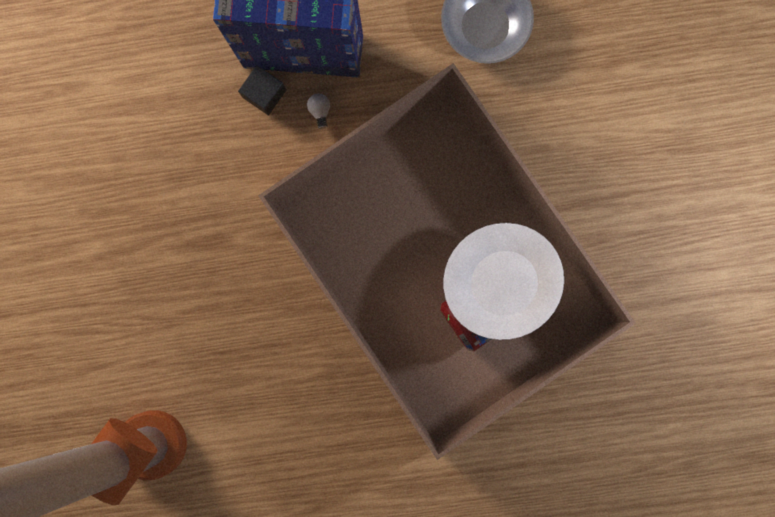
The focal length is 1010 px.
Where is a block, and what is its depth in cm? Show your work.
Pixel: (262, 90)
Opposite edges: (246, 79), (278, 100)
Apparent size = sqrt((278 - 246)**2 + (100 - 79)**2) = 38 px
True size ~ 5.2 cm
Depth = focal length * true size / apparent size = 1010 * 5.2 / 38 = 138.2 cm
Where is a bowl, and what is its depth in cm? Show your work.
Pixel: (487, 27)
Opposite edges: (443, 31), (530, 31)
Apparent size = 530 - 443 = 87 px
True size ~ 11.9 cm
Depth = focal length * true size / apparent size = 1010 * 11.9 / 87 = 138.1 cm
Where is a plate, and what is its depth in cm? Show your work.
Pixel: (503, 281)
Opposite edges: (444, 281), (563, 281)
Apparent size = 563 - 444 = 119 px
True size ~ 15.2 cm
Depth = focal length * true size / apparent size = 1010 * 15.2 / 119 = 129.0 cm
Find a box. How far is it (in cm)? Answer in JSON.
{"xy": [294, 35], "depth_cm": 122.3}
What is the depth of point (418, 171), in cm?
139.1
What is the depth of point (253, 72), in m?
1.36
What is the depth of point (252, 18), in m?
1.19
